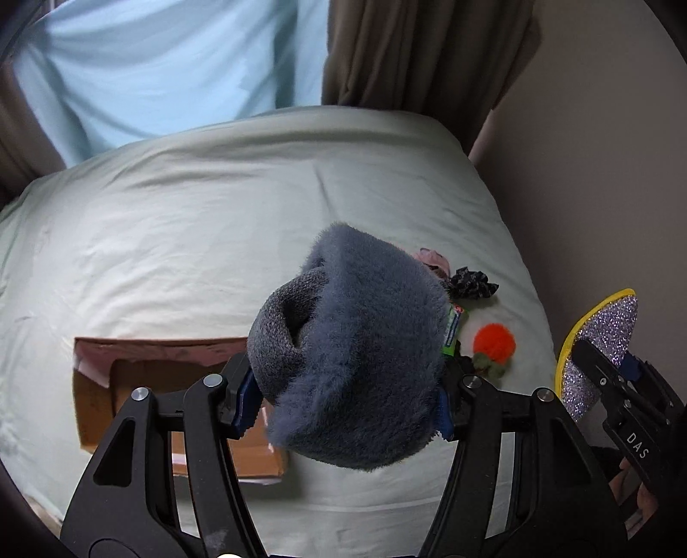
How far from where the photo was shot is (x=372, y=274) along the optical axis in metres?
0.089

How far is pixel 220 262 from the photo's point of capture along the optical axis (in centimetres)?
41.8

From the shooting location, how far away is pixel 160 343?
0.254m

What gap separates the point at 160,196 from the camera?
47.1 cm

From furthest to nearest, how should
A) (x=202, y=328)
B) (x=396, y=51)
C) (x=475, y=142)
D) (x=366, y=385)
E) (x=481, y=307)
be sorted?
(x=475, y=142), (x=396, y=51), (x=481, y=307), (x=202, y=328), (x=366, y=385)

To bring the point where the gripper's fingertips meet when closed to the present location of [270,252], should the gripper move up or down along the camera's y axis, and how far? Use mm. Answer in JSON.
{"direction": "up", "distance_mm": 61}

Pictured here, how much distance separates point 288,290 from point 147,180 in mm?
642

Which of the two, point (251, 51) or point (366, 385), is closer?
point (366, 385)

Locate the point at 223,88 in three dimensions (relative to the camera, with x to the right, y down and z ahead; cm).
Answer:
(-36.3, -54.5, 60.7)

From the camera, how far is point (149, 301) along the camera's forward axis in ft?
1.199

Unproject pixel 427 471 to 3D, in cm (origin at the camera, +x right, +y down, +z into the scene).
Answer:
(12.2, 29.3, 28.3)

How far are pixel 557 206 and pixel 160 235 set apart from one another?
891 mm

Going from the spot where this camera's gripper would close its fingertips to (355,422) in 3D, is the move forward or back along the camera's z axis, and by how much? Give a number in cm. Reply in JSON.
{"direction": "back", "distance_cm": 5.9}

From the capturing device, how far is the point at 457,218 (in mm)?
528

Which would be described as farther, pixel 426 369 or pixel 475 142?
pixel 475 142

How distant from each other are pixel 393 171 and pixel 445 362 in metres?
0.545

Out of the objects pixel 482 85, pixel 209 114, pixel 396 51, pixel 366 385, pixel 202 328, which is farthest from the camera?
pixel 209 114

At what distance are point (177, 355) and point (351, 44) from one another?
696 mm

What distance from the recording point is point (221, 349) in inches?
10.99

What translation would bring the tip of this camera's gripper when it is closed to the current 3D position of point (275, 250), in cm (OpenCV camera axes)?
(-11.5, -6.3, 31.0)

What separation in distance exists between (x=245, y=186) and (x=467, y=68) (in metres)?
0.686

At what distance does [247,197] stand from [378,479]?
537mm

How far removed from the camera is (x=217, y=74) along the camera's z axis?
1.836 ft

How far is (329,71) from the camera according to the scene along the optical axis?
549 millimetres

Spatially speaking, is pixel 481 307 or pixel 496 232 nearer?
pixel 481 307

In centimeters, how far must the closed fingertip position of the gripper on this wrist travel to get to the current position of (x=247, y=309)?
29.4

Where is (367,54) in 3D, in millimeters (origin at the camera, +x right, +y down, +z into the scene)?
(60, -513, 482)
